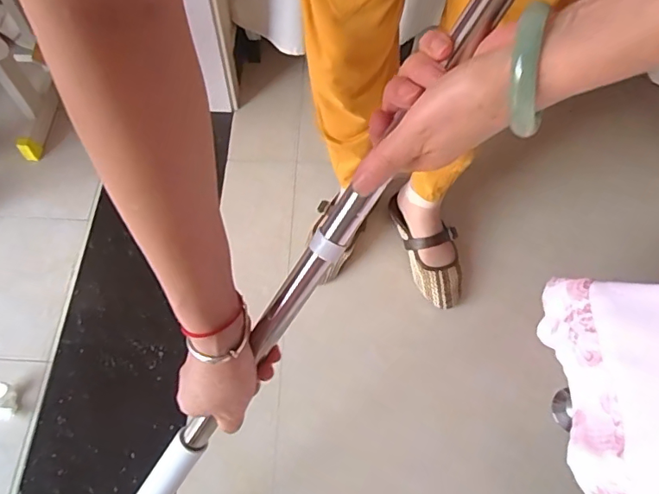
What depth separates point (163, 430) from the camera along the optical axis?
814 millimetres

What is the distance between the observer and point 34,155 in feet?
3.461

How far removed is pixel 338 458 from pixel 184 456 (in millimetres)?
442

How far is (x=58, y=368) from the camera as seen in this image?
0.836 meters

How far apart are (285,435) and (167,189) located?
64.4 cm

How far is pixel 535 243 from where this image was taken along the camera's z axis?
1006 mm

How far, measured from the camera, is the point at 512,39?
0.826ft

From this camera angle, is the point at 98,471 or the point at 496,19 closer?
the point at 496,19

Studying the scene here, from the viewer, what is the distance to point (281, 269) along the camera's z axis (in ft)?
3.070

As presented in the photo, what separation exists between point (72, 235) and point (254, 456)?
0.569m

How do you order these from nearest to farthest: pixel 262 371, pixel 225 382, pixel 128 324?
pixel 225 382, pixel 262 371, pixel 128 324

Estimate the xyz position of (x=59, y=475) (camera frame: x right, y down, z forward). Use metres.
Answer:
(-0.424, 0.359, 0.767)

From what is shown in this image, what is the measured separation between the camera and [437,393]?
87.1 cm

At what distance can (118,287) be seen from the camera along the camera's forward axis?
0.913 m

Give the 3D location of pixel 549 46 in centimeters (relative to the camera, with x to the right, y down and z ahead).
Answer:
(10.5, -9.6, 24.3)

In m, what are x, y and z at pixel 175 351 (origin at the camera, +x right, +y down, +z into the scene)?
(-0.269, 0.182, 0.864)

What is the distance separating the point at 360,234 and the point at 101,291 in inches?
19.35

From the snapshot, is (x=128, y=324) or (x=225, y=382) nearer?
(x=225, y=382)

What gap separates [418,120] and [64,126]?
1098 mm

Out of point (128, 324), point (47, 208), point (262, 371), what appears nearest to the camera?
point (262, 371)

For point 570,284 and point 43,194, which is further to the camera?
point 43,194

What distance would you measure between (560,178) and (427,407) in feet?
1.871

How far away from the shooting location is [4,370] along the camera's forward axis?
2.848ft
